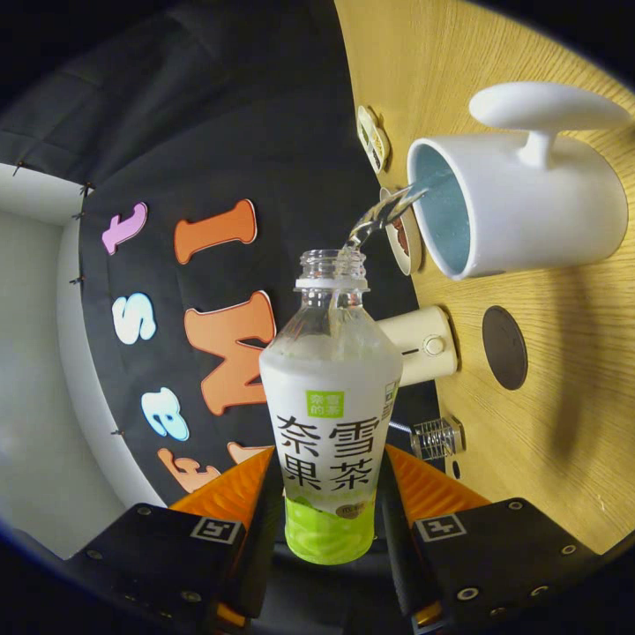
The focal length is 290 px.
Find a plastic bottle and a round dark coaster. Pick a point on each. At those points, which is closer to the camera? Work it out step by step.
Plastic bottle: pixel (332, 358), depth ~ 9.3 cm
Round dark coaster: pixel (504, 347), depth ~ 22.9 cm
Compare the depths: 9.3 < 22.9
Closer: plastic bottle
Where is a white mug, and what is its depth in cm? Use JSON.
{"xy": [528, 205], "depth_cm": 6.6}
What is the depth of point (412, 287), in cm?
67.8
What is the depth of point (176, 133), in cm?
78.0
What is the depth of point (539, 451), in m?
0.177
